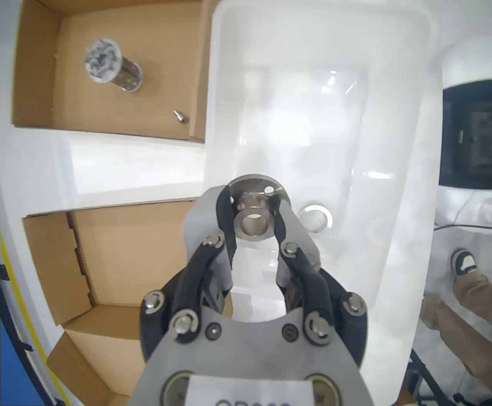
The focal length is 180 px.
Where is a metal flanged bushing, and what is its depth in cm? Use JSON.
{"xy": [251, 192], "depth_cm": 13.9}
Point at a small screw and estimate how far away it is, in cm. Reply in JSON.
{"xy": [214, 330], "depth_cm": 6.3}
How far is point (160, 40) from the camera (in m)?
0.255
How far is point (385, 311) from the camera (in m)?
0.294
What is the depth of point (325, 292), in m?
0.071
